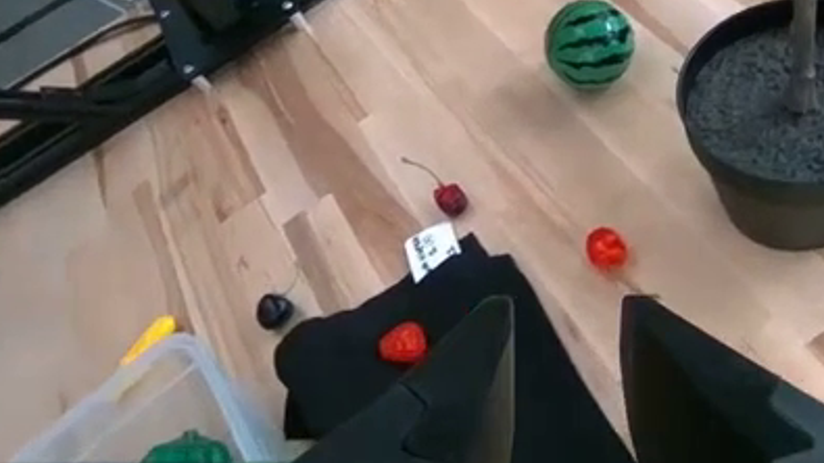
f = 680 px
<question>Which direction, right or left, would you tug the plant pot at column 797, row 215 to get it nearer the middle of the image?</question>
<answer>Left.</answer>
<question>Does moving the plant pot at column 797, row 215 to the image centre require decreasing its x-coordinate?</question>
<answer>Yes.</answer>
